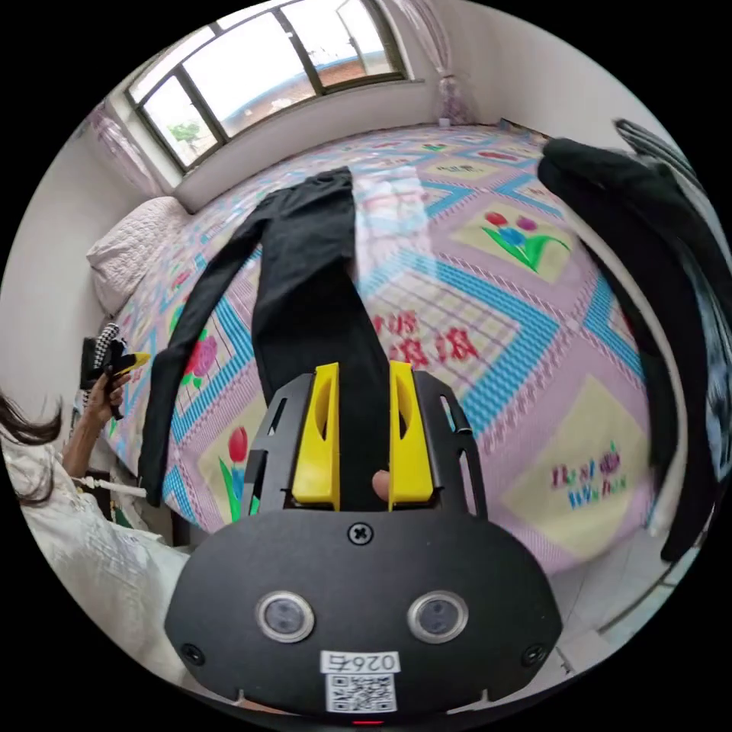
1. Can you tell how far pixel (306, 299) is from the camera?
The depth is 29.0 centimetres.
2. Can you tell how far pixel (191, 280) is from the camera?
The depth is 49.7 centimetres.
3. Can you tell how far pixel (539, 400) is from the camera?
The depth is 17.3 centimetres.
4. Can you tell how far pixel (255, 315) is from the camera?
The depth is 30.2 centimetres.
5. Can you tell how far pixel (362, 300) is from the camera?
The depth is 27.9 centimetres.
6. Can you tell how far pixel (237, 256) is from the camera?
The depth is 41.5 centimetres.
